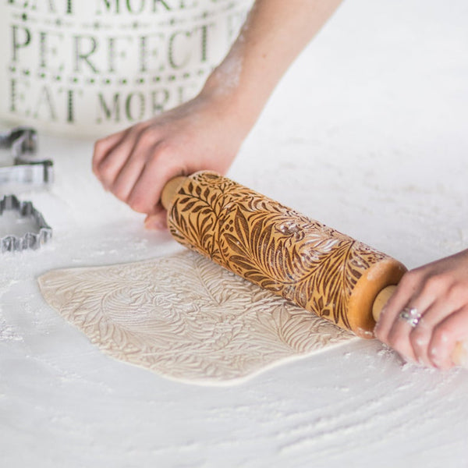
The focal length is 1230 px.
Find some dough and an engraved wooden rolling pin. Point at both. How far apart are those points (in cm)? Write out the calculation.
Dough: pixel (186, 319), depth ≈ 88.8 cm
Engraved wooden rolling pin: pixel (283, 251), depth ≈ 89.2 cm
Difference across the image ≈ 8.6 cm
Depth difference = 89.2 − 88.8 = 0.4 cm
Total distance = √(difference across the image² + depth difference²) = √(8.6² + 0.4²) = 8.6 cm
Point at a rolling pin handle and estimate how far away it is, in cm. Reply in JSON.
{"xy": [459, 347], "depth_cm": 80.4}
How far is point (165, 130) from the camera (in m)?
1.030
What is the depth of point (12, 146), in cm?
117.6
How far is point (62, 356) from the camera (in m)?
0.846
